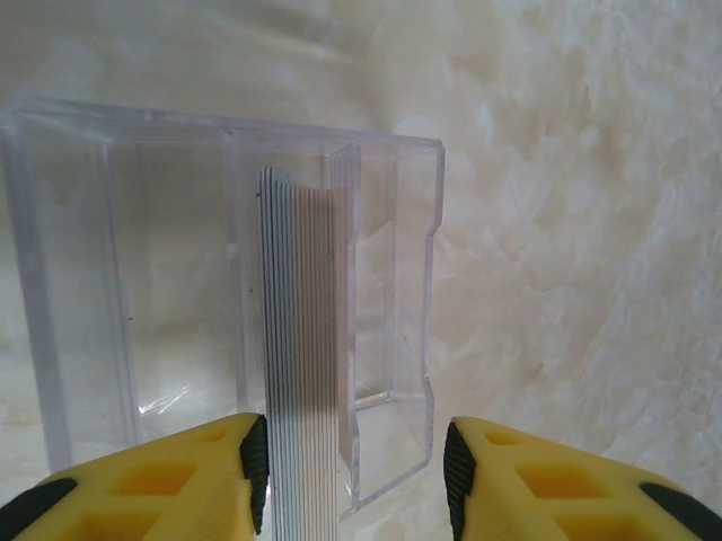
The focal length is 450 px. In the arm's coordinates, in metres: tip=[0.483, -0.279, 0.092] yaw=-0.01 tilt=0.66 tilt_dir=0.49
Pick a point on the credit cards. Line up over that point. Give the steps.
Credit cards: pixel (302, 339)
Going straight down, the gripper lands at: (336, 420)
Offset right in the image ≈ -0.008 m
Offset up in the image ≈ 0.020 m
Image right, in the arm's axes = (cos(yaw), sin(yaw)) = (cos(-0.01), sin(-0.01)) = (1.000, -0.010)
Image up, in the arm's axes = (-sin(yaw), cos(yaw)) = (0.010, 1.000)
Move = offset right * image right + offset up * image up = -0.008 * (1.000, -0.010) + 0.020 * (0.010, 1.000) = (-0.008, 0.020) m
Goal = tip + move = (0.483, -0.279) + (-0.008, 0.020) = (0.475, -0.259) m
Length of the move = sqrt((-0.008)^2 + 0.020^2) = 0.022 m
Lined up to begin with (within 0.02 m)? 0.022 >= 0.02, so no
